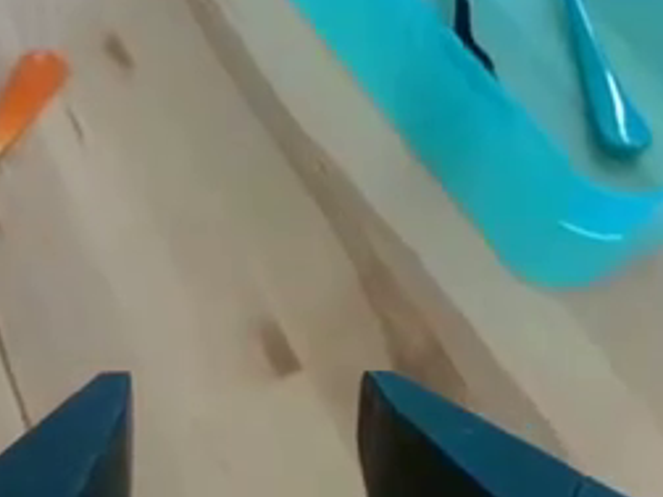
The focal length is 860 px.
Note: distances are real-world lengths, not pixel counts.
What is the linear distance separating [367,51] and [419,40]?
4.1 cm

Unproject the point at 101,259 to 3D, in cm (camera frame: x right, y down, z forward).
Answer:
(-8.0, 0.4, 28.7)

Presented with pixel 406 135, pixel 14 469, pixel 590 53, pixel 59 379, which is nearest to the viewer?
pixel 14 469

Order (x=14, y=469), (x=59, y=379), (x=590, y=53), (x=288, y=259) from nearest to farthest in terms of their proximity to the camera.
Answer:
(x=14, y=469) < (x=59, y=379) < (x=288, y=259) < (x=590, y=53)

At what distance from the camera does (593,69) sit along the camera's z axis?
345 millimetres

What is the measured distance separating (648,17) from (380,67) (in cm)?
12.3

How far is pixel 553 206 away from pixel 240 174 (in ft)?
0.361

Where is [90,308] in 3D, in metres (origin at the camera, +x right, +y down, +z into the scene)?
(-0.080, 0.020, 0.277)

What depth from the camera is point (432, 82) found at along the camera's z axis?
0.945 ft

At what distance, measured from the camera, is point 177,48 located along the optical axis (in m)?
0.341

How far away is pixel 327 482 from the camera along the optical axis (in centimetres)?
25.5

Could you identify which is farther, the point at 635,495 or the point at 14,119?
the point at 14,119

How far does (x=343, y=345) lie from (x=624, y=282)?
9.7 cm

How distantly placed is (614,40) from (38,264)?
0.240 meters

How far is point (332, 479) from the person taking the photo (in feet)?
0.839

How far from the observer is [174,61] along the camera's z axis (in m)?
0.338

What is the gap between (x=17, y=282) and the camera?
27.9 cm

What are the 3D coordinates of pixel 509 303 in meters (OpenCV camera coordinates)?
(0.056, 0.018, 0.294)

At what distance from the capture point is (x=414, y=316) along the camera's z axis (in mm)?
288

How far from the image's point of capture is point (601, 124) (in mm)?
331

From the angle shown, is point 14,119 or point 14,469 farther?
point 14,119

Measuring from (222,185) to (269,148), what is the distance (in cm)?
2.4

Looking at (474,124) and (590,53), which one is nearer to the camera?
(474,124)
